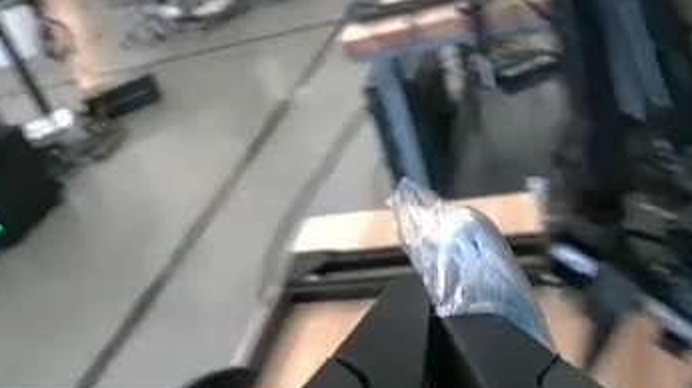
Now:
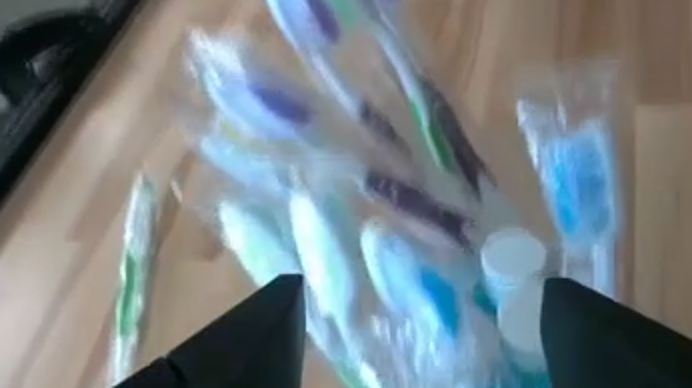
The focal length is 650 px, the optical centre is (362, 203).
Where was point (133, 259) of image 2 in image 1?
out of view
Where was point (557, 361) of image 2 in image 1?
on the gripper
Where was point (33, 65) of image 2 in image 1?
out of view
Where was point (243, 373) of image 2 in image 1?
on the gripper
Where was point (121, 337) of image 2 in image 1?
out of view
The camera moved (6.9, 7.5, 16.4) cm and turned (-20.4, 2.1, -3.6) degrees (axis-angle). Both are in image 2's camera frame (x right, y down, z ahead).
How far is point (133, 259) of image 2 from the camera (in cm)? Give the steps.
In image 1: out of view, so can't triangulate
Estimated depth ≈ 39.4 cm
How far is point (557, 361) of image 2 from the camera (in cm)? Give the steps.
In image 1: it moves with the camera, so can't triangulate
Estimated depth ≈ 9.6 cm
